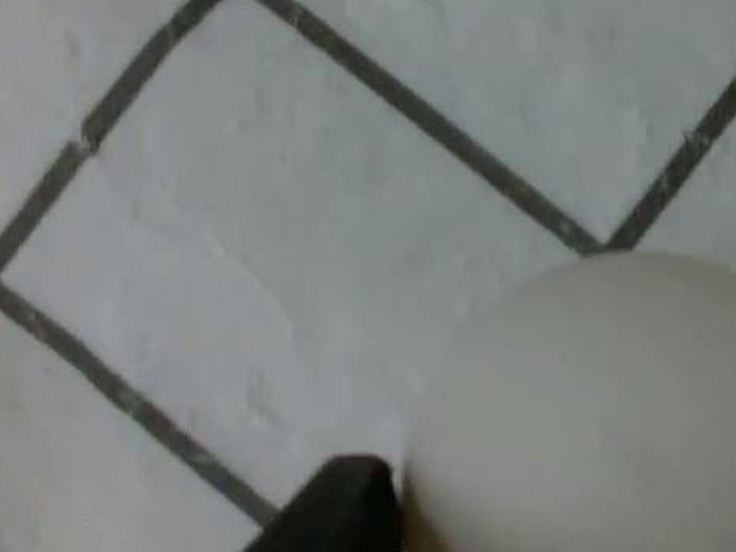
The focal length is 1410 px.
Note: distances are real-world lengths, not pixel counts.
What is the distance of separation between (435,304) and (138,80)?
1.50 inches

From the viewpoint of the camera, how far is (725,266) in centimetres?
13.5

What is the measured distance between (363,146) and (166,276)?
0.023 meters

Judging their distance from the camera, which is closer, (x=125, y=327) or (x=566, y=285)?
(x=566, y=285)

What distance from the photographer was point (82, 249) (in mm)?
148

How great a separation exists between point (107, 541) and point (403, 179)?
4.5 cm

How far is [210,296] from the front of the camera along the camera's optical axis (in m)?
0.145

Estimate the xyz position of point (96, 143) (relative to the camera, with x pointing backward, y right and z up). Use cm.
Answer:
(-14.9, -2.7, 1.4)

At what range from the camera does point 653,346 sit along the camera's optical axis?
0.373 ft

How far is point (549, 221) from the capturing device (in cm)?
13.9

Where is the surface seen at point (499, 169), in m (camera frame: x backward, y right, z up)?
(-0.141, 0.013, 0.011)

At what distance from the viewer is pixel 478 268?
0.460 ft

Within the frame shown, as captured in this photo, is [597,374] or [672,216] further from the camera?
[672,216]

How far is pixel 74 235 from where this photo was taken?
149mm

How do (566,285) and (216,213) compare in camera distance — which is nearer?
(566,285)

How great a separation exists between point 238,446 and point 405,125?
3.5 centimetres

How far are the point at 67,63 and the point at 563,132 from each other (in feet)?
0.167

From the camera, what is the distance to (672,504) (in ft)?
0.350

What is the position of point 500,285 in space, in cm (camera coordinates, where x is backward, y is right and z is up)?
(-14.0, 1.3, -0.1)

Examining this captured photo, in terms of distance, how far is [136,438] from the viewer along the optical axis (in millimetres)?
145
